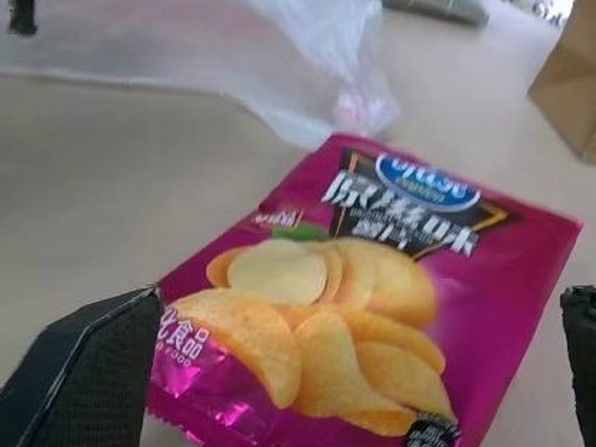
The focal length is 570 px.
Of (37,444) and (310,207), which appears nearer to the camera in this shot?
(37,444)

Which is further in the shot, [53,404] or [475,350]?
[475,350]

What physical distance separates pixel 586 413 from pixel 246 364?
97 mm

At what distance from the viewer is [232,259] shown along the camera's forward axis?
0.677ft

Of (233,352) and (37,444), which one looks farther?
(233,352)

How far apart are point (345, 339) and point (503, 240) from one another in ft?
0.33

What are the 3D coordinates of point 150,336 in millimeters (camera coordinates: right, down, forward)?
(-25, 19, 96)

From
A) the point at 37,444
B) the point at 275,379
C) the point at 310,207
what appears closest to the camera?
the point at 37,444

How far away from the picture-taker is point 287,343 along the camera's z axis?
6.62 inches

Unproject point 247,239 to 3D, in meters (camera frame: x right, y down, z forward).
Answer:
(-0.019, 0.006, 0.219)

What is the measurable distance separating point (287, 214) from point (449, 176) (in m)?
0.09

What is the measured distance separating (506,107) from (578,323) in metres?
0.37

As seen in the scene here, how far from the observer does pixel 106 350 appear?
76 mm

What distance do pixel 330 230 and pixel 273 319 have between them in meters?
0.06

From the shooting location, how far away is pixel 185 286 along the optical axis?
0.19 m

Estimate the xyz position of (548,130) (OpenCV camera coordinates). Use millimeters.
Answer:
(184, -68, 415)

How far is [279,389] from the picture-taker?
15.7 centimetres

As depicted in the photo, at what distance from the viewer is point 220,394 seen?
6.15 inches

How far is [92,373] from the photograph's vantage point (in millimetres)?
70

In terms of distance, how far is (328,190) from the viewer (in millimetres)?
251

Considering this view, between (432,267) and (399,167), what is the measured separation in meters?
0.07

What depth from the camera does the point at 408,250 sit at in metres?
0.22

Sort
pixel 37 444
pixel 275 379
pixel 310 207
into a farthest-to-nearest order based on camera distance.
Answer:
pixel 310 207 > pixel 275 379 > pixel 37 444
